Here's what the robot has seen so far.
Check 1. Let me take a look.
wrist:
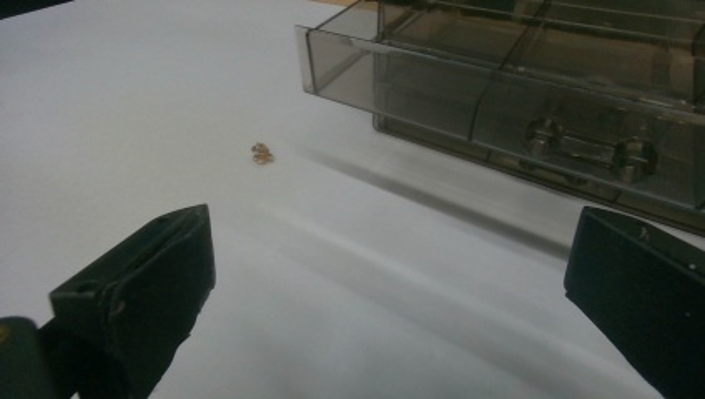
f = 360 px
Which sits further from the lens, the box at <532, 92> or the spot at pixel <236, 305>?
The spot at pixel <236, 305>.

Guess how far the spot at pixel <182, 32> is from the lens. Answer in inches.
16 in.

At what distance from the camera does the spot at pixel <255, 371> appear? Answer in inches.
6 in.

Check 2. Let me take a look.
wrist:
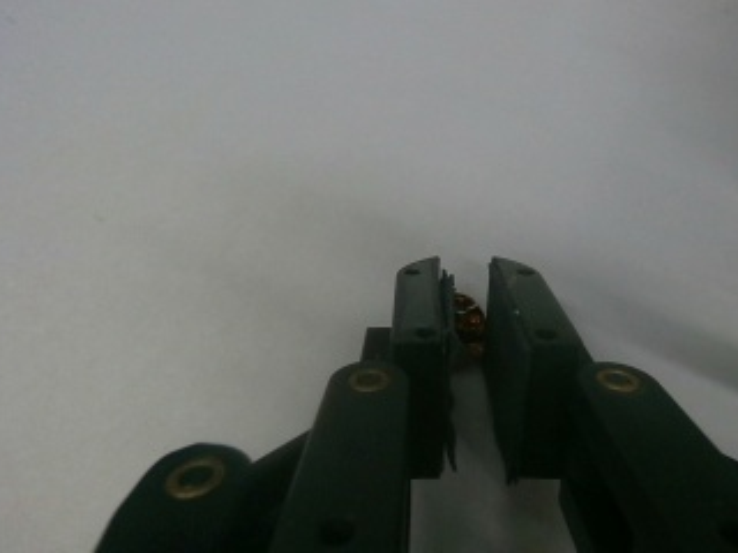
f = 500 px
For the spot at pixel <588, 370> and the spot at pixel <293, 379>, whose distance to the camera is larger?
The spot at pixel <293, 379>.

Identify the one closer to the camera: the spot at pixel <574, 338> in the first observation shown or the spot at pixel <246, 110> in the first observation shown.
The spot at pixel <574, 338> in the first observation shown.

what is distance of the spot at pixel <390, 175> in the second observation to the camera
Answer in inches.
5 in.

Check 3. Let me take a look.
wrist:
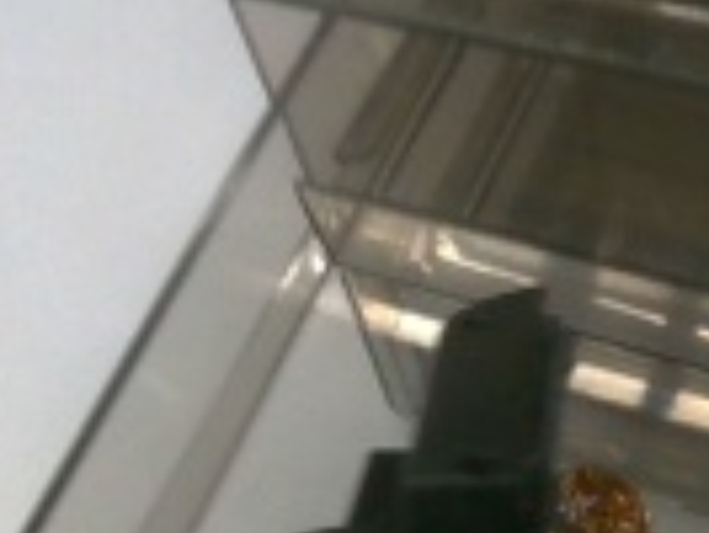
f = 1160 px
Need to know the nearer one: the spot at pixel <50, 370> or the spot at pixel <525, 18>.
The spot at pixel <525, 18>.

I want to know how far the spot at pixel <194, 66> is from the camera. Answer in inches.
11 in.

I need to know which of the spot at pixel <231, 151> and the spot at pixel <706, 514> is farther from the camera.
The spot at pixel <231, 151>.

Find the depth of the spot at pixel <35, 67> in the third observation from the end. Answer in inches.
14 in.

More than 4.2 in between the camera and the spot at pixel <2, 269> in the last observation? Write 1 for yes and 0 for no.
1

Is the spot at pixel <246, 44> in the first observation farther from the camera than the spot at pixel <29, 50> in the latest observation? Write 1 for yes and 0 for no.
1

